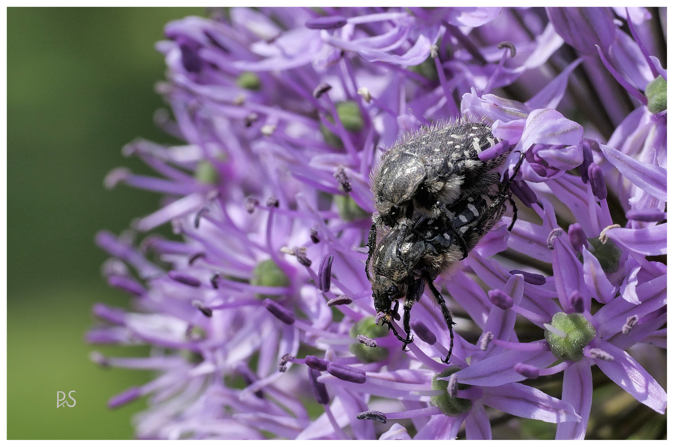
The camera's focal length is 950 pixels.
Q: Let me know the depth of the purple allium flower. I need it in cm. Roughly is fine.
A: Around 6 centimetres.
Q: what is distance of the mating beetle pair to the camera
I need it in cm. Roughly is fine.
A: Around 5 centimetres.
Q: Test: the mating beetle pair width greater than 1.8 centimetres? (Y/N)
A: N.
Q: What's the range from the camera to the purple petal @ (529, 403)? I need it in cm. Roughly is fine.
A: Around 5 centimetres.
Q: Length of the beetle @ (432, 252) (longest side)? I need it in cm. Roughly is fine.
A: Around 1 centimetre.
